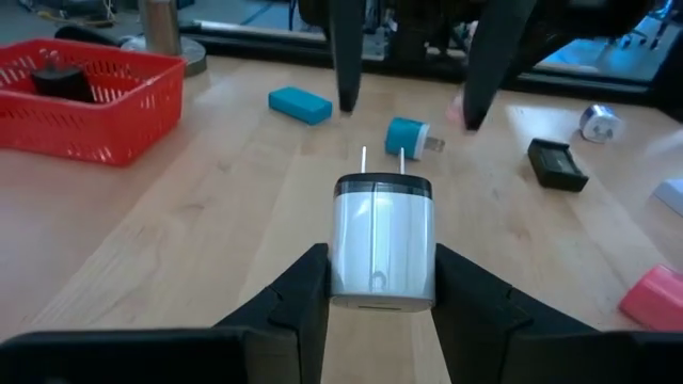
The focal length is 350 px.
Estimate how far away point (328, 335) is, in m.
0.18
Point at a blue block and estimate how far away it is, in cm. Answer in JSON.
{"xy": [295, 101], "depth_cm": 35.2}
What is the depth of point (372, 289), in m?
0.08
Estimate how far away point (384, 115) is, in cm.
38.3
